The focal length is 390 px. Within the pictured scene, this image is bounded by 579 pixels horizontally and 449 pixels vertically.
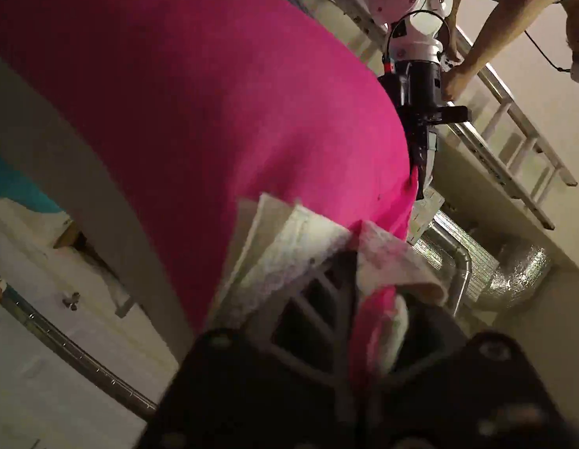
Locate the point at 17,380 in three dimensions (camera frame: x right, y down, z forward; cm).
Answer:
(-77.1, 45.2, 106.3)

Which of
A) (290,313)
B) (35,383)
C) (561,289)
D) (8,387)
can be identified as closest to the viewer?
(290,313)

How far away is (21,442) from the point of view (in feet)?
2.796

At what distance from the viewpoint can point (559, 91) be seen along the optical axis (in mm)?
2080

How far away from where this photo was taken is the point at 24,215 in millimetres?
1896

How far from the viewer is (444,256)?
230.9 centimetres

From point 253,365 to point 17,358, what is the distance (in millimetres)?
1410

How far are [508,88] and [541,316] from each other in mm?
1525

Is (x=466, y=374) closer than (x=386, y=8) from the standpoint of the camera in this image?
Yes

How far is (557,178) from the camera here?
213.7 cm

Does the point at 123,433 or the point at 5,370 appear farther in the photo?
the point at 123,433

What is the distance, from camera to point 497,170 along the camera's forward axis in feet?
6.479

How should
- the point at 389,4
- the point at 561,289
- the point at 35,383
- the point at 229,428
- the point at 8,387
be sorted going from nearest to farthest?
the point at 229,428, the point at 389,4, the point at 8,387, the point at 35,383, the point at 561,289

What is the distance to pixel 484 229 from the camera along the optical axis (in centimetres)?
265.7

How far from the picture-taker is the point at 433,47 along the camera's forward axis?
0.427 metres

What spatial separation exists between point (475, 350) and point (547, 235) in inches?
103.00

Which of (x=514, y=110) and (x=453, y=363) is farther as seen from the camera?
(x=514, y=110)

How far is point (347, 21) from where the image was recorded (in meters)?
1.966

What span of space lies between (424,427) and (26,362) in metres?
1.449

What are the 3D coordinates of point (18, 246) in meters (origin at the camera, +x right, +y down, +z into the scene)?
(-1.235, 0.123, 1.745)

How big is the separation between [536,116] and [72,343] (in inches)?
99.49

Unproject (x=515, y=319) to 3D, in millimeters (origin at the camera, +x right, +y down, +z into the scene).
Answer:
(1571, 714, 2527)

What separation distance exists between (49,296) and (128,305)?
0.378m
